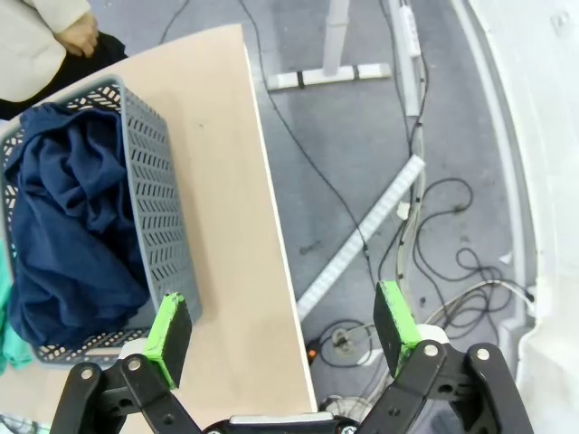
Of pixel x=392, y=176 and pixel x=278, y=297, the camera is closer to pixel x=278, y=297.
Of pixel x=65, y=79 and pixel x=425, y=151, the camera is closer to pixel x=65, y=79.
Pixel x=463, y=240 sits 1.24 meters from the camera.
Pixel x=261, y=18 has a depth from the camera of 1.26 meters.
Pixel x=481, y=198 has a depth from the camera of 1.23 meters.
